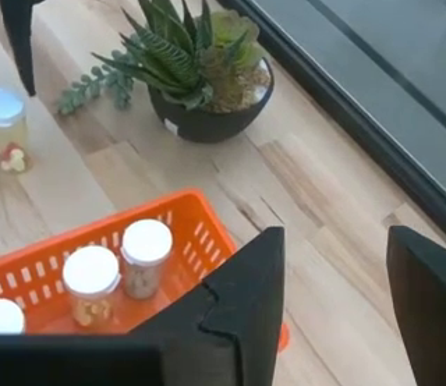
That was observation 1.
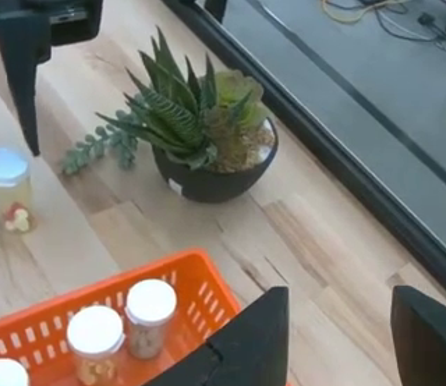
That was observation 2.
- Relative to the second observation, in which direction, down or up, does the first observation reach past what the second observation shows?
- down
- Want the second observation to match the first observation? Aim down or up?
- down
